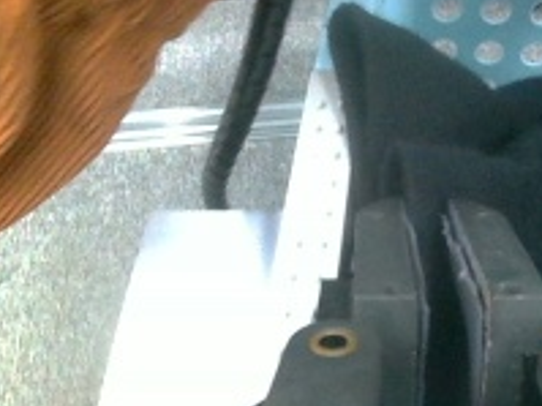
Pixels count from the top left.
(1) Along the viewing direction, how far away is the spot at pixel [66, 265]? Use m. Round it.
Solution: Approximately 1.07 m.
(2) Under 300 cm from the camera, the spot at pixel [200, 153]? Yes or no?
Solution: Yes.
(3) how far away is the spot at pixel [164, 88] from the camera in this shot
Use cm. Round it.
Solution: Estimated at 128 cm.
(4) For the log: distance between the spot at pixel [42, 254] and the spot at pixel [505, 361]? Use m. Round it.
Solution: Straight line: 1.10 m.
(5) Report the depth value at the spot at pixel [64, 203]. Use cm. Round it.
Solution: Approximately 114 cm.
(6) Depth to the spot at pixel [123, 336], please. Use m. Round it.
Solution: Somewhere near 0.20 m.
